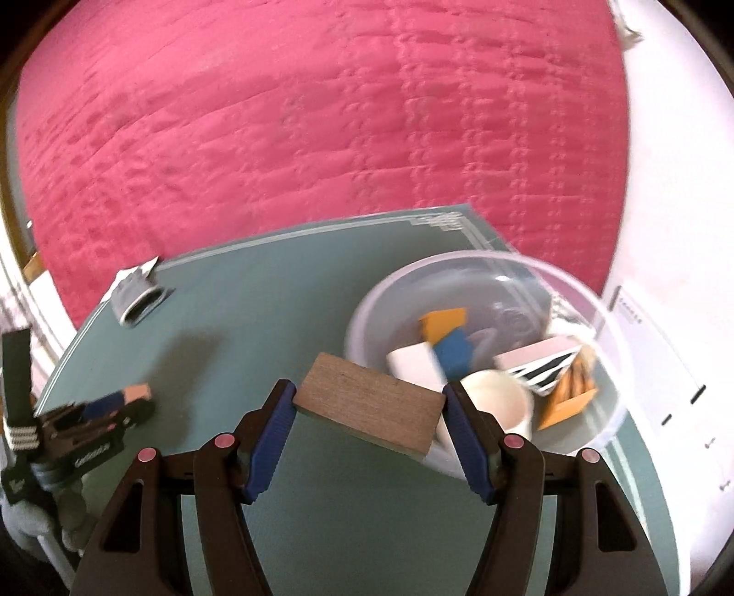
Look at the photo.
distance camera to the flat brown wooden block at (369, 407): 10.9 centimeters
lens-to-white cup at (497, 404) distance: 15.4 centimeters
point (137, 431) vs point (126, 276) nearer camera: point (137, 431)
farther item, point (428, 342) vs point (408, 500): point (428, 342)
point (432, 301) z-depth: 26.2 centimeters
